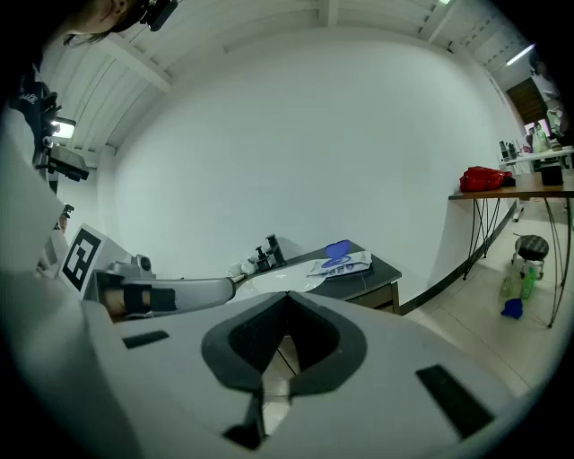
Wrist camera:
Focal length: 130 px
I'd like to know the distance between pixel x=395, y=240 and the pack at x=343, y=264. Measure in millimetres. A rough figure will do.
588
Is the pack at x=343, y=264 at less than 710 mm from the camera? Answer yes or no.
Yes
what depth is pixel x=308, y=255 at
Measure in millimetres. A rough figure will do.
753
